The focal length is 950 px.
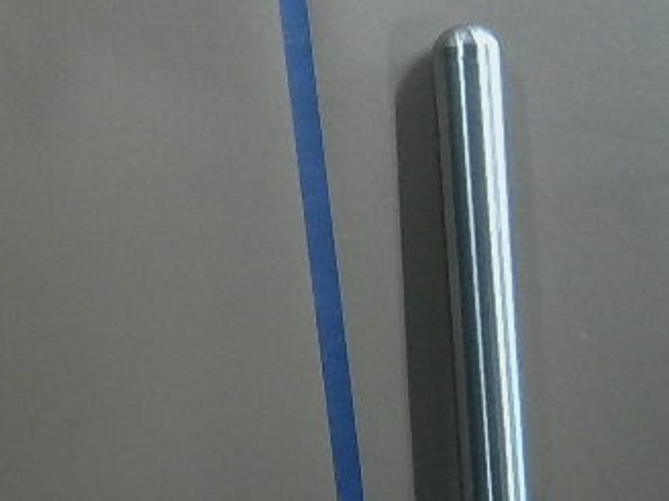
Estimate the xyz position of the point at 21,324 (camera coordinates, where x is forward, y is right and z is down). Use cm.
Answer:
(33.5, -11.3, 2.7)

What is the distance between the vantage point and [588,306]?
365 mm

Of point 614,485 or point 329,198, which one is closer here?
point 329,198

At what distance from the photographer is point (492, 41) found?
13.15 inches

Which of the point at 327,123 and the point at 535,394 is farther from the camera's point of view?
the point at 535,394

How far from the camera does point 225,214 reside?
13.44 inches

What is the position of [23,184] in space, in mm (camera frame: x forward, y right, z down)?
(329, -111, -24)

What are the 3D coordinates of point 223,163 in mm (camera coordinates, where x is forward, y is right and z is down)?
(339, -40, -31)

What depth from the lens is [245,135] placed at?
33.9 centimetres

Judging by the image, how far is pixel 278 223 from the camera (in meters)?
0.344

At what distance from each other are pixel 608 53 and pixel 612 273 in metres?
0.081

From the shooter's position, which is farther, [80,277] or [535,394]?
[535,394]

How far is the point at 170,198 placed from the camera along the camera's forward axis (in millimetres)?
338

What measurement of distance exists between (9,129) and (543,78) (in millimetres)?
194

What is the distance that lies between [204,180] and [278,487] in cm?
11.7

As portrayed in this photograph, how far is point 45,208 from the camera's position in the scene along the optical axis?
1.088ft

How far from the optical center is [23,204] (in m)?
0.330

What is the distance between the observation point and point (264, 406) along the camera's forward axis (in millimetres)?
351

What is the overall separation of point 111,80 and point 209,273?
0.256ft

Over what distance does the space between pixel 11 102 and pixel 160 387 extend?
116mm

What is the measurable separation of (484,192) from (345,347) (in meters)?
0.075
